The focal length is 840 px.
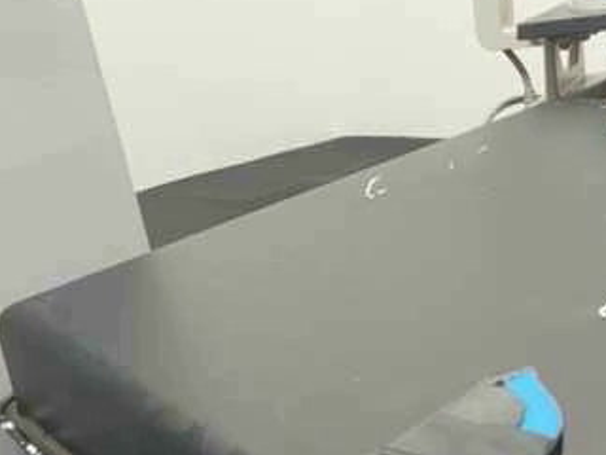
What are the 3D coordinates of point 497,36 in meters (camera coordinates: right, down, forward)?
(0.159, -0.155, 0.698)

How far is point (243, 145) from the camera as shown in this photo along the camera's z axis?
4.022ft

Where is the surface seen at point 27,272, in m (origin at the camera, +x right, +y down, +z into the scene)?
(-0.116, 0.020, 0.378)

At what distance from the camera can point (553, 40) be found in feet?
2.053

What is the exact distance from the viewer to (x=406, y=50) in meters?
1.205

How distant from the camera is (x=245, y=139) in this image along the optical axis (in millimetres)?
1227

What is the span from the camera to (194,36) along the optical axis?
116.8cm

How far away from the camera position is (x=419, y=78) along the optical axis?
120.6cm

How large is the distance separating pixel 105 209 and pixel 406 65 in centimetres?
87.0

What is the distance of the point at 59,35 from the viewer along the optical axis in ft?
1.284

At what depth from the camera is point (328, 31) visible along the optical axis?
126.3cm

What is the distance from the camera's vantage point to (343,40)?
125.5 cm

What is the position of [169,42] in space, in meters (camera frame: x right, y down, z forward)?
(-0.167, -0.234, 1.149)
